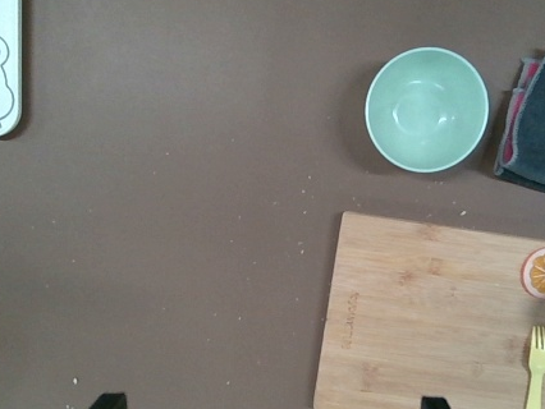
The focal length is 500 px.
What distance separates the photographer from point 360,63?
528 mm

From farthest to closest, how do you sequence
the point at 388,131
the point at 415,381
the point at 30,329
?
the point at 30,329, the point at 415,381, the point at 388,131

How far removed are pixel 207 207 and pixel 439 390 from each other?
0.34 metres

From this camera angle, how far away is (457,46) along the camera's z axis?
0.51 meters

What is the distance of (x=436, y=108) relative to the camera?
1.664ft

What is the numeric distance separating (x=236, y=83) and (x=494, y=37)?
27.7 cm

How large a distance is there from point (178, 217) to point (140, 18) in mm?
219

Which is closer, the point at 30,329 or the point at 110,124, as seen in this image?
the point at 110,124

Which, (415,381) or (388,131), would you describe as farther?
(415,381)

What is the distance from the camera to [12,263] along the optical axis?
60.3 cm

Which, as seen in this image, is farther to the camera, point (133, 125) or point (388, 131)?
point (133, 125)

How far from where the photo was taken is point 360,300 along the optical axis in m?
0.54

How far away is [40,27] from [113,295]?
308mm

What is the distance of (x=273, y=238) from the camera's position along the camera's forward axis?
22.05 inches

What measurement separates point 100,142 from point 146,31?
0.433 ft

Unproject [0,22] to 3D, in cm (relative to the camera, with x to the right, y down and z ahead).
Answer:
(-29.4, -19.7, 56.8)

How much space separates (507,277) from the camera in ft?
1.70

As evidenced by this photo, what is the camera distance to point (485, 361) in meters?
0.53

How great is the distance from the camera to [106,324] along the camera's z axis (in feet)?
1.96

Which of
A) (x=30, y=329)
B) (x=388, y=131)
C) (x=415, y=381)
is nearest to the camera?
(x=388, y=131)

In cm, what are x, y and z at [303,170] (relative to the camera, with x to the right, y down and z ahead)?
(3.5, -3.7, 54.8)

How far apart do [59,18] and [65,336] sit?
36.4 cm

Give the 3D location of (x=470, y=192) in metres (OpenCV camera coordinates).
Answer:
(0.217, -0.013, 0.528)
